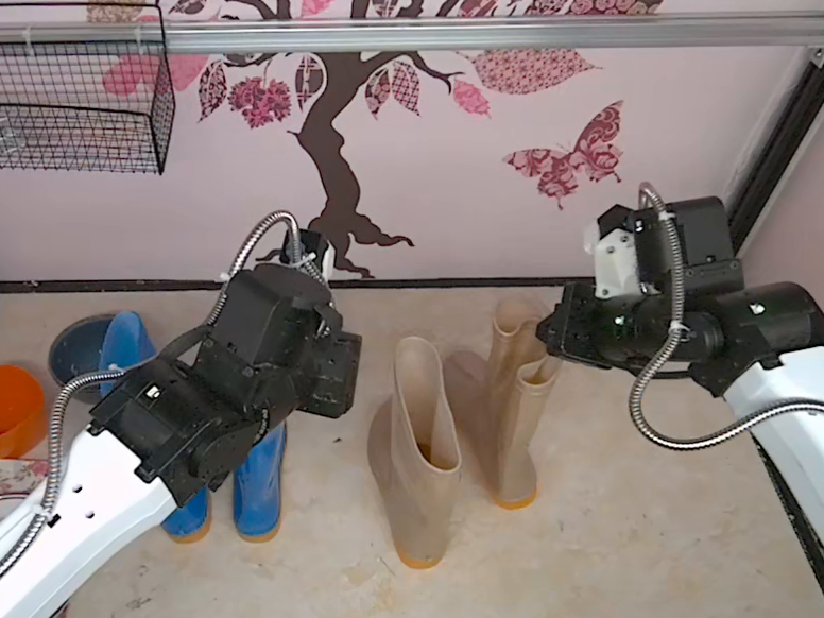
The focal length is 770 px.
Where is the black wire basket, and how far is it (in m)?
(62, 108), 0.816 m
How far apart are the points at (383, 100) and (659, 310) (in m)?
0.566
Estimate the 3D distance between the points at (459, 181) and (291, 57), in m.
0.319
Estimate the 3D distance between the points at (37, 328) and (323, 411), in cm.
69.5
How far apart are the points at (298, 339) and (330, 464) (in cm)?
53.7
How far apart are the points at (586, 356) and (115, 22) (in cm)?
68.3
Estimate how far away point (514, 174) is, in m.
1.146
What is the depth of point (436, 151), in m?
1.118
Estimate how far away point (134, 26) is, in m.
0.931
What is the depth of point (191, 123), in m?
1.066
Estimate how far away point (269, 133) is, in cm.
108.6
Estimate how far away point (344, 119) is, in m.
1.066
